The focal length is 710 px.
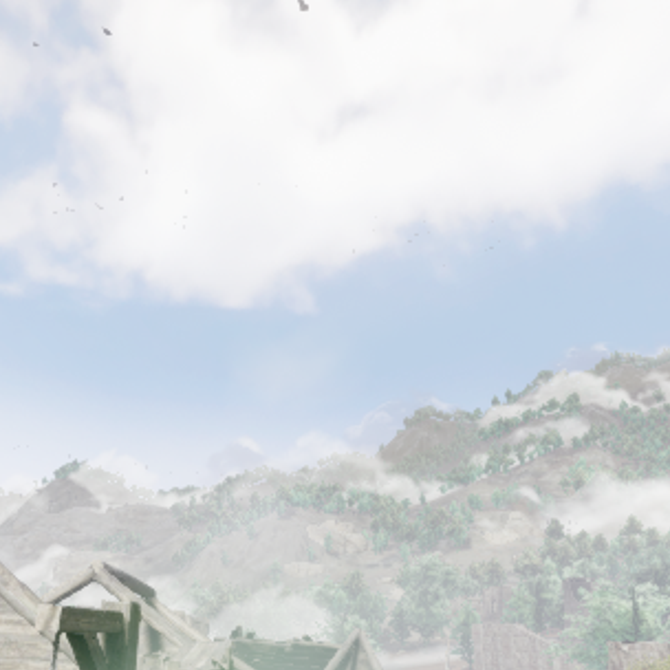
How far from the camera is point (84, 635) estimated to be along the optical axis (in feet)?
17.0

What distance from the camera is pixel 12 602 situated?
10.3 meters

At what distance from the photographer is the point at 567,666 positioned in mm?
61925

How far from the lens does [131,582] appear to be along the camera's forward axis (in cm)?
2157
